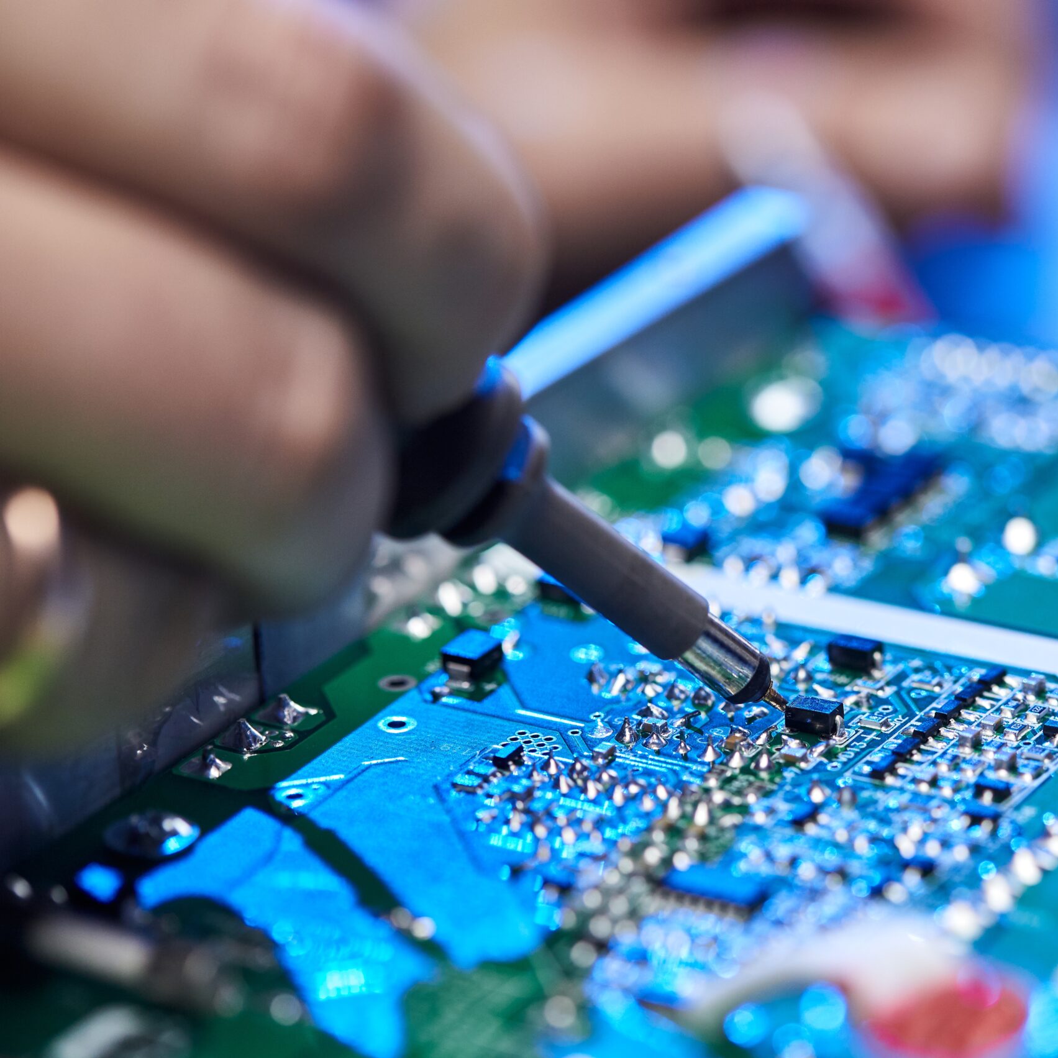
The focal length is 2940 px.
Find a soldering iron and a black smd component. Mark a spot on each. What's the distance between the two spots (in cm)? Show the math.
Soldering iron: pixel (558, 535), depth ≈ 17.0 cm
Black smd component: pixel (878, 490), depth ≈ 21.3 cm
Gap in the image plane ≈ 2.0 cm
Depth gap = 21.3 − 17.0 = 4.3 cm
Straight-line distance = √(gap in the image plane² + depth gap²) = √(2.0² + 4.3²) = 4.7 cm
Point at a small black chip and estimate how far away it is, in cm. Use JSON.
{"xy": [717, 889], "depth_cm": 16.0}
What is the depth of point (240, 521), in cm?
14.6
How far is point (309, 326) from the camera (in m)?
0.15
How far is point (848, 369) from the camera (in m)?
0.24
